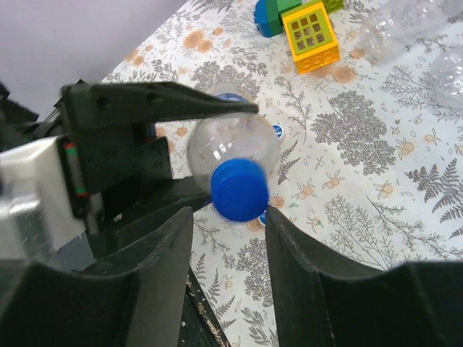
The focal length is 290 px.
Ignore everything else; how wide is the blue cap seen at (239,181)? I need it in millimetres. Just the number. 28
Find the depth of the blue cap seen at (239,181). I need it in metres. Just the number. 0.138
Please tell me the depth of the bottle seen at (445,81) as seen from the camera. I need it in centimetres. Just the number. 35.1
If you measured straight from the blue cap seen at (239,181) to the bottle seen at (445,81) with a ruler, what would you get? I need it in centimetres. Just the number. 36.0
